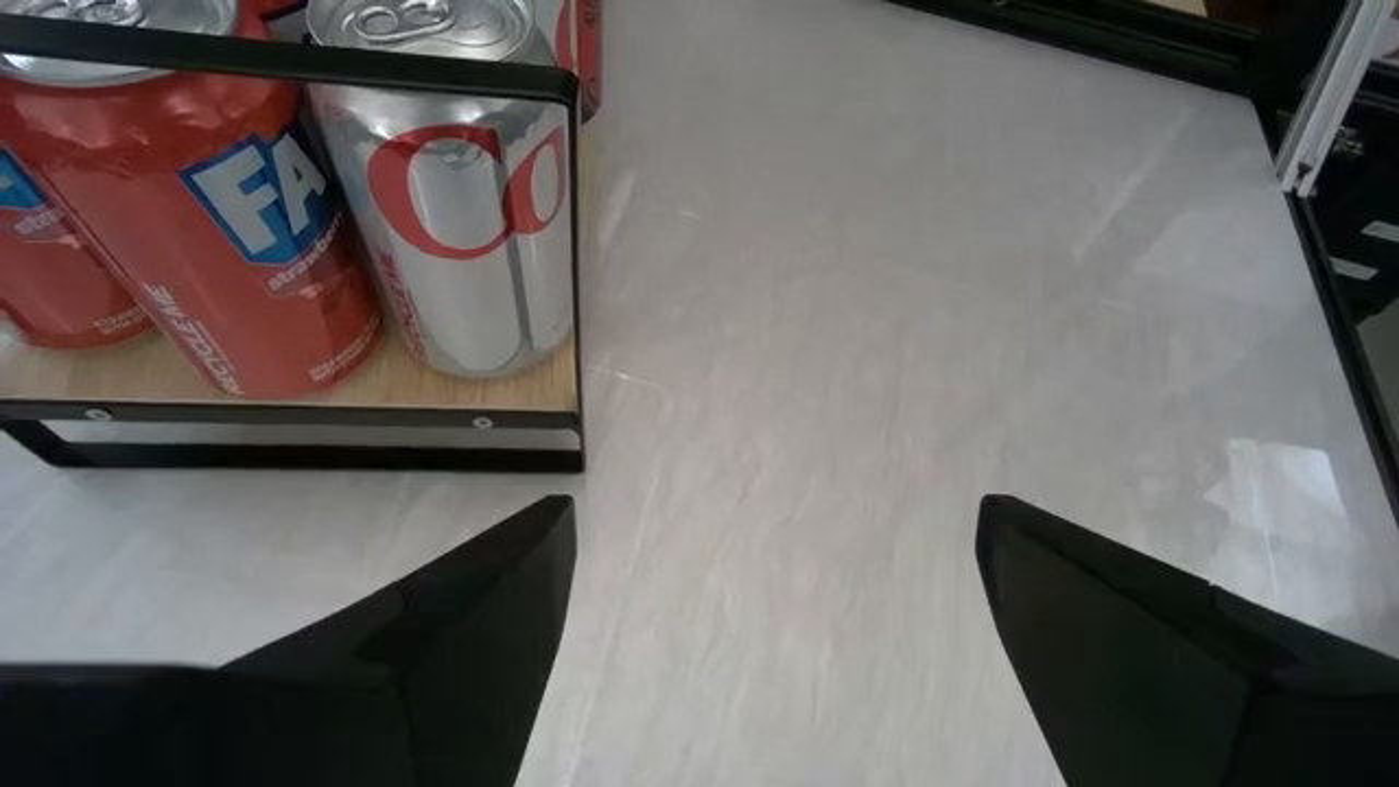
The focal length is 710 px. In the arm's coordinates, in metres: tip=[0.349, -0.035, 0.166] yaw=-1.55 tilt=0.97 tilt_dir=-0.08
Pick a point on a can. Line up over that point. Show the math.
Can: pixel (171, 160)
Where the gripper would land: (662, 732)
Gap right in the image ≈ -0.130 m
Gap up in the image ≈ 0.089 m
Image right, in the arm's axes = (cos(yaw), sin(yaw)) = (cos(-1.55), sin(-1.55)) = (0.021, -1.000)
Image up, in the arm's axes = (-sin(yaw), cos(yaw)) = (1.000, 0.021)
Move = gap right × image right + gap up × image up = -0.130 × (0.021, -1.000) + 0.089 × (1.000, 0.021) = (0.086, 0.132) m
Goal = tip + move = (0.349, -0.035) + (0.086, 0.132) = (0.435, 0.097) m
Length of the move = √(0.086² + 0.132²) = 0.158 m
Already lined up (within 0.02 m)? 0.158 ≥ 0.02, so no
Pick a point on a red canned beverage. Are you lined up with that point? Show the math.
Red canned beverage: pixel (66, 304)
Where the gripper would land: (662, 732)
Gap right in the image ≈ -0.201 m
Gap up in the image ≈ 0.104 m
Image right, in the arm's axes = (cos(yaw), sin(yaw)) = (cos(-1.55), sin(-1.55)) = (0.021, -1.000)
Image up, in the arm's axes = (-sin(yaw), cos(yaw)) = (1.000, 0.021)
Move = gap right × image right + gap up × image up = -0.201 × (0.021, -1.000) + 0.104 × (1.000, 0.021) = (0.100, 0.203) m
Goal = tip + move = (0.349, -0.035) + (0.100, 0.203) = (0.449, 0.168) m
Length of the move = √(0.100² + 0.203²) = 0.226 m
Lined up (within 0.02 m)? 0.226 ≥ 0.02, so no
